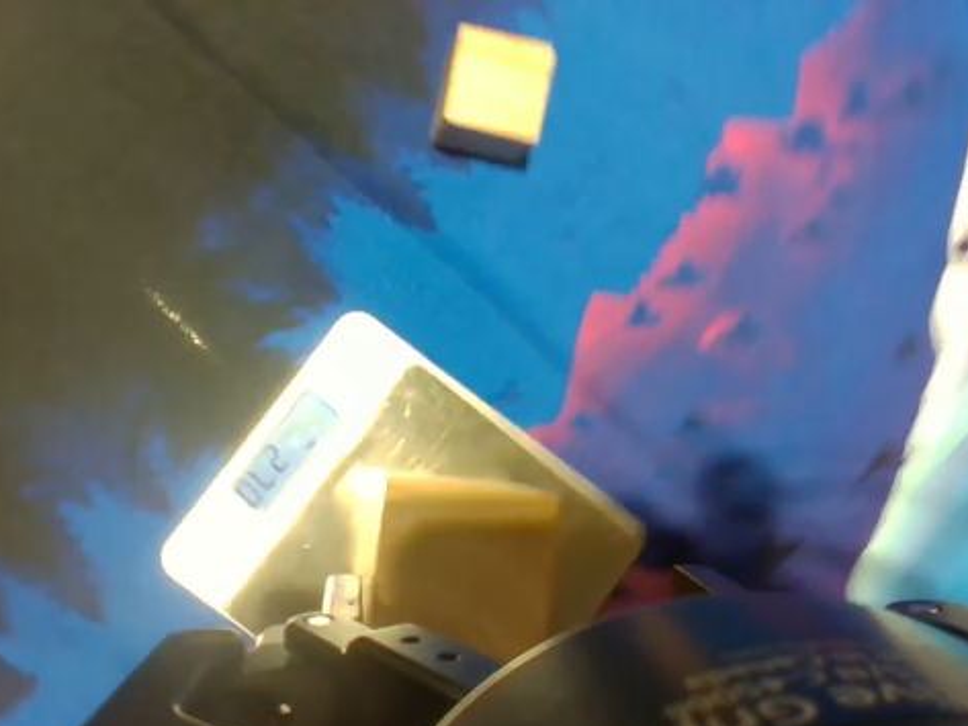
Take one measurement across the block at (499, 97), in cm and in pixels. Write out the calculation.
Physical size ≈ 3.2 cm
Endpoints: (444, 85), (544, 108)
Size in pixels = √((544 − 444)² + (108 − 85)²) = 103 px
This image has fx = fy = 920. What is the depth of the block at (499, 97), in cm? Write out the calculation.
Distance = focal length × physical size ÷ size in pixels = 920 × 3.2 ÷ 103 = 28.6 cm
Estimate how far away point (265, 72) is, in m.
0.31
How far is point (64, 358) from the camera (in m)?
0.30
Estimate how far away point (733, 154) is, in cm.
32.4
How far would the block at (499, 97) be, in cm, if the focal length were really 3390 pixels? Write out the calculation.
Distance = focal length × physical size ÷ size in pixels = 3390 × 3.2 ÷ 103 = 105.3 cm
